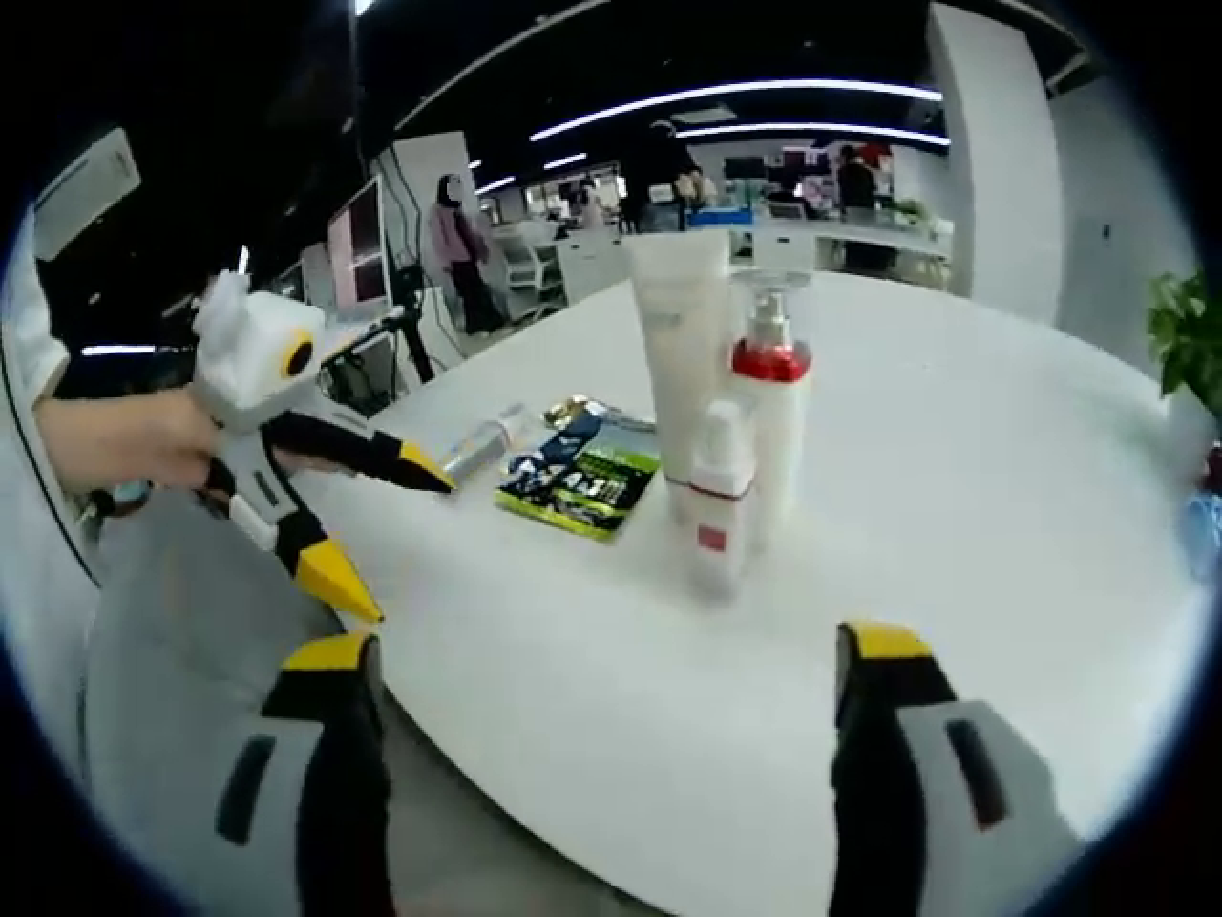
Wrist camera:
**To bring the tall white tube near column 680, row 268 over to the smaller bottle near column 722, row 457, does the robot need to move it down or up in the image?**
down

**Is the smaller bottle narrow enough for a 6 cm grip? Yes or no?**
yes

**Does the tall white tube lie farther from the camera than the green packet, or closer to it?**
closer

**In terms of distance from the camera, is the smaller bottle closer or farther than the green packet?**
closer

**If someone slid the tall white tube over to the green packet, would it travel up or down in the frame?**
down

